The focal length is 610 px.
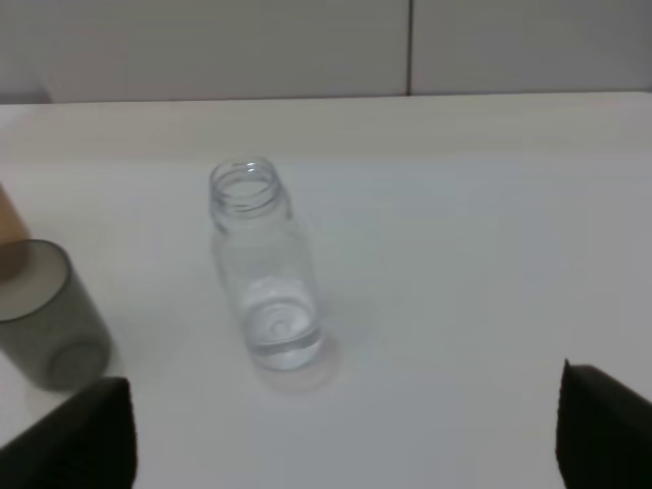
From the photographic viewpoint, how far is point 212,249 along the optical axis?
19.93 inches

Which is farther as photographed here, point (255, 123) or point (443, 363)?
point (255, 123)

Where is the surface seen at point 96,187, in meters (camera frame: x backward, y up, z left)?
(-0.568, 0.056, 0.209)

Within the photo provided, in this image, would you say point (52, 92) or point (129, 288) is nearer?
point (129, 288)

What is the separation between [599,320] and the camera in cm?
43.0

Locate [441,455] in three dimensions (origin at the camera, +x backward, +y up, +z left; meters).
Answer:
(-0.371, -0.124, -0.071)

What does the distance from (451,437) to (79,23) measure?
21.12 inches

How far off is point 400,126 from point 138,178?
0.844 ft

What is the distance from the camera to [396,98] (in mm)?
657

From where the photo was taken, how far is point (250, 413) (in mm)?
400

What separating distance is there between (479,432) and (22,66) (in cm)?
59.4

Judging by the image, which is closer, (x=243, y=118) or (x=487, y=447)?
(x=487, y=447)

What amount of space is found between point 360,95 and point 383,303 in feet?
0.98

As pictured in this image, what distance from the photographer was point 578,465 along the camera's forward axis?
104mm

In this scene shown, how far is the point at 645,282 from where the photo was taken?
450mm

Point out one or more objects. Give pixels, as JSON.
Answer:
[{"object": "grey cup", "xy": [46, 314]}]

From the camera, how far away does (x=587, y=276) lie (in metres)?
0.46

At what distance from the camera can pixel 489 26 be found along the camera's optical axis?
0.61 m
